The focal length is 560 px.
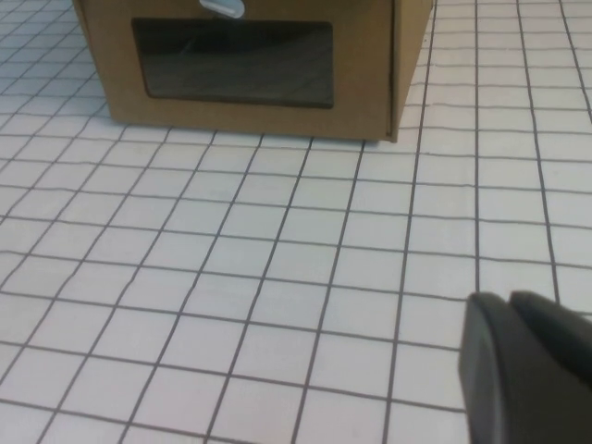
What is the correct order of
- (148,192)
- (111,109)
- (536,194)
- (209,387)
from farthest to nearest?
1. (111,109)
2. (148,192)
3. (536,194)
4. (209,387)

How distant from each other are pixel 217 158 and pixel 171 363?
210 millimetres

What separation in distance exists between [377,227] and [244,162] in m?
0.14

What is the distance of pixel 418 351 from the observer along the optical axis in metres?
0.33

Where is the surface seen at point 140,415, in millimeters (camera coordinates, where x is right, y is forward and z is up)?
(-84, 321, -107)

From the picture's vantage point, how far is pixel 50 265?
0.42 m

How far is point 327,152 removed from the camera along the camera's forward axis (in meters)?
0.48

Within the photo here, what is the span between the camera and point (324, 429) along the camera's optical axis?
30.1 centimetres

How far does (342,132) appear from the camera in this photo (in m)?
0.49

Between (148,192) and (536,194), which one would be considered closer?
(536,194)

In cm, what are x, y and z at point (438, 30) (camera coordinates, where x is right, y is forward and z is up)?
(16.6, 62.3, 21.9)

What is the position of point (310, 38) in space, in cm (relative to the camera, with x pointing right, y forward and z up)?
(1.7, 44.2, 15.0)

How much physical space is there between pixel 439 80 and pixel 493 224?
20.6 cm

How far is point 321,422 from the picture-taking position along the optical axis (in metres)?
0.30

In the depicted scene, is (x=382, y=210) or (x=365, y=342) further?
(x=382, y=210)

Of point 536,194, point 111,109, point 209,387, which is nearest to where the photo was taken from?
point 209,387

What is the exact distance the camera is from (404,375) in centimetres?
32.0

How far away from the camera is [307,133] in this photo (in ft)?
1.63

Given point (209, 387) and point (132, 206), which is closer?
point (209, 387)

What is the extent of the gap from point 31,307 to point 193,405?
0.490 ft

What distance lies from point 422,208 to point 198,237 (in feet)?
0.56

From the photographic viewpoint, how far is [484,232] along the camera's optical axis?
0.39 meters

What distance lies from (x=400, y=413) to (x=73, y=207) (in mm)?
313
